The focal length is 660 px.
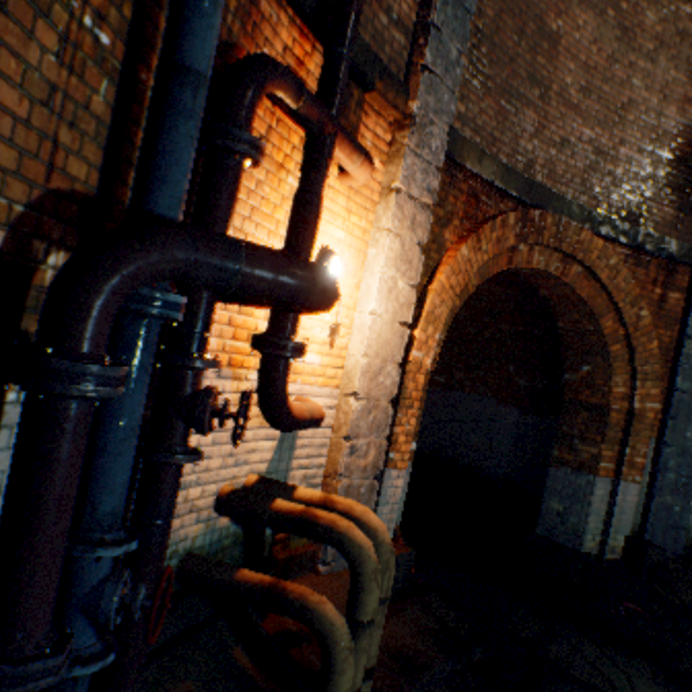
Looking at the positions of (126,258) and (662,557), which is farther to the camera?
(662,557)

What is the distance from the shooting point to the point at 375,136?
5886 mm

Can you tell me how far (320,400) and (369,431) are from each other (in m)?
0.66

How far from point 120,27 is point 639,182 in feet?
25.3

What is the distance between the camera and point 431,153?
6.30 meters

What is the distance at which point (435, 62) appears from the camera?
6.12 m

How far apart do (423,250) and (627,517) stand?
5.07 metres

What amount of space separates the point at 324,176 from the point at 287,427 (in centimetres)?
174

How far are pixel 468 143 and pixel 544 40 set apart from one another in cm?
199

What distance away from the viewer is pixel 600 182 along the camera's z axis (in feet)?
27.8

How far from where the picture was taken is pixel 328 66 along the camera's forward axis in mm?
4470

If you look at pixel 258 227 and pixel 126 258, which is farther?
pixel 258 227

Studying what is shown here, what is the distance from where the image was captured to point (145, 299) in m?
2.82

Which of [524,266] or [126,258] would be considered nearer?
[126,258]

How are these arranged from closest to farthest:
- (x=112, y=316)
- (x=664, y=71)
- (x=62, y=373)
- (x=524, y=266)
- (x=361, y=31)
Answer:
(x=62, y=373)
(x=112, y=316)
(x=361, y=31)
(x=524, y=266)
(x=664, y=71)

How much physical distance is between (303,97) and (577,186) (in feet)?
17.7

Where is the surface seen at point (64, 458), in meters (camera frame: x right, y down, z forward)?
(-0.93, 0.38, 2.33)

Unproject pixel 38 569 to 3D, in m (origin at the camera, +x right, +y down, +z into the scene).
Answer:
(-1.02, 0.75, 2.32)

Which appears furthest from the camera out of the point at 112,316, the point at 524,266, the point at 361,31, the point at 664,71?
the point at 664,71

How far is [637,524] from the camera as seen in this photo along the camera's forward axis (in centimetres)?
899

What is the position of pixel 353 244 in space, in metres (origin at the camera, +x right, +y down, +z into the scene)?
(0.10, -0.90, 5.87)

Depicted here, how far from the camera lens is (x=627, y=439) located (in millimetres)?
8811

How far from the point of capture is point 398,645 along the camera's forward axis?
551cm
